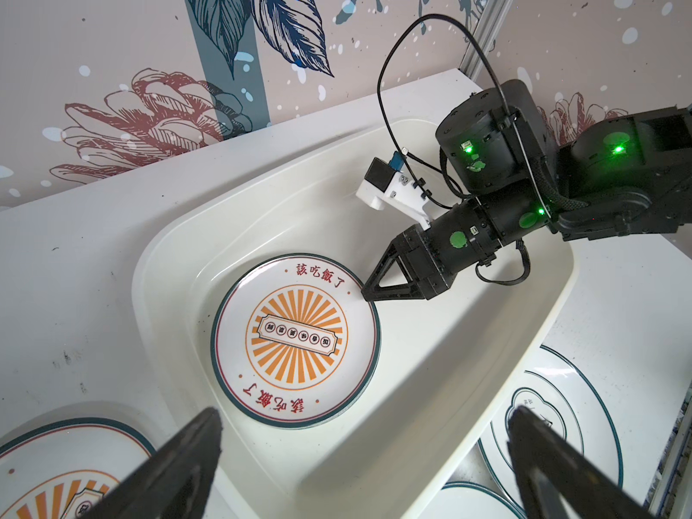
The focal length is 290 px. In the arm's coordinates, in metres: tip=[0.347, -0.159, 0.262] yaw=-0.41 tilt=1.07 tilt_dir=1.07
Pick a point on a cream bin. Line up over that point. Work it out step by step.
Cream bin: at (468, 359)
Where the gripper would land: (321, 452)
Offset right in the picture ~ 0.177 m
Offset up in the picture ~ 0.093 m
Picture right, in the arm's axes = (cos(yaw), sin(yaw)) = (cos(-0.41), sin(-0.41)) = (0.917, -0.399)
Picture up, in the arm's axes = (-sin(yaw), cos(yaw)) = (0.399, 0.917)
Move = offset right * picture right + offset up * picture up = 0.177 * (0.917, -0.399) + 0.093 * (0.399, 0.917) = (0.199, 0.015) m
New position = tip + move = (0.347, -0.159) + (0.199, 0.015) = (0.546, -0.144) m
Distance to move = sqrt(0.199**2 + 0.015**2) = 0.200 m
Lined up already (within 0.02 m)? 0.200 >= 0.02, so no
